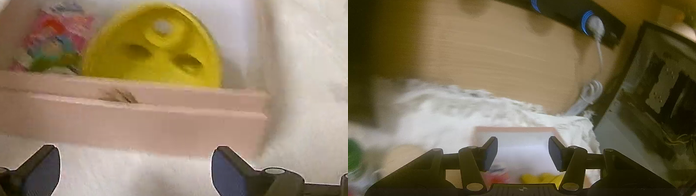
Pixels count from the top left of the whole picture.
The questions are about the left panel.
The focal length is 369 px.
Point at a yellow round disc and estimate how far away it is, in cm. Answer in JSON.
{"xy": [154, 53], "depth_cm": 26.4}
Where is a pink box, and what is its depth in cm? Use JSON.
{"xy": [130, 122], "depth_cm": 22.7}
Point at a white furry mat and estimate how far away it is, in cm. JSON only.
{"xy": [327, 48], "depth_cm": 30.3}
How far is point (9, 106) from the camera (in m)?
0.237
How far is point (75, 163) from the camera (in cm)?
24.6
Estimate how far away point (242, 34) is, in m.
0.332
